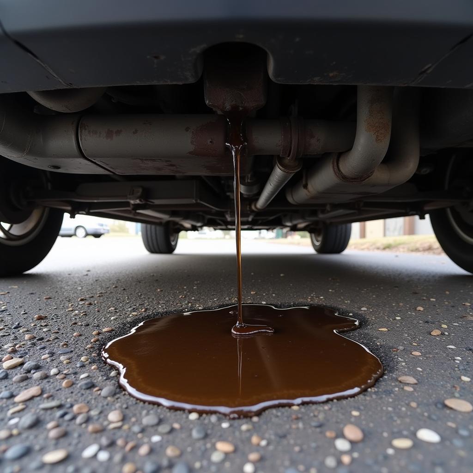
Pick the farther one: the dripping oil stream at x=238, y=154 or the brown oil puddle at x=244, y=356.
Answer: the dripping oil stream
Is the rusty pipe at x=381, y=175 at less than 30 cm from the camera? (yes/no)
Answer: no
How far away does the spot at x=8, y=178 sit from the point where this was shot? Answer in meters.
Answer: approximately 0.837 m
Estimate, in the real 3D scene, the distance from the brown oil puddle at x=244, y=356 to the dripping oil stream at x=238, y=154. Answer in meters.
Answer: approximately 0.287 m
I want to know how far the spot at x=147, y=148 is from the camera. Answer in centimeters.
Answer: approximately 52.1 cm
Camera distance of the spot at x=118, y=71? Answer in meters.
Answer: approximately 0.376 m
